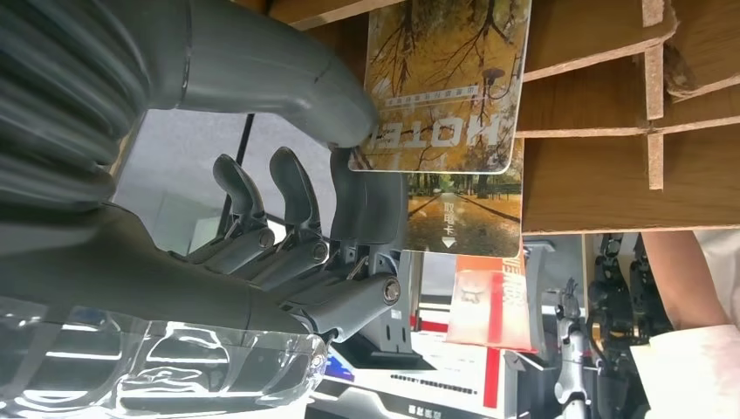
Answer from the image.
Camera-to-point (559, 28) range, in centimetres?
=> 10.0 cm.
Please identify which of point (546, 213) and point (466, 83) is nearest the camera.
=> Point (466, 83).
Along the viewing direction, how far away is the key card near (445, 78), in centimetres?
=> 11.0 cm.
distance camera point (419, 168)
Report lengths in centimetres.
=> 11.4 cm.
Which of these is closer to the viewer: point (476, 72) or point (577, 364)?
=> Point (476, 72).
